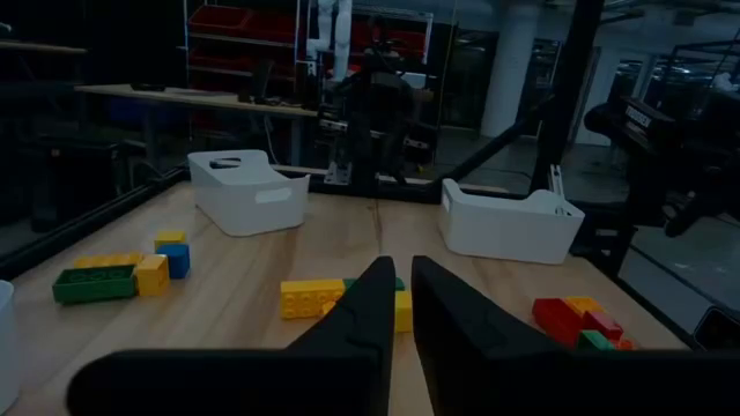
gripper opening for the green block at (98, 283): 3.2cm.
the blue cube at (176, 252) camera range: 41.6cm.
the green block at (98, 283) depth value: 36.0cm.
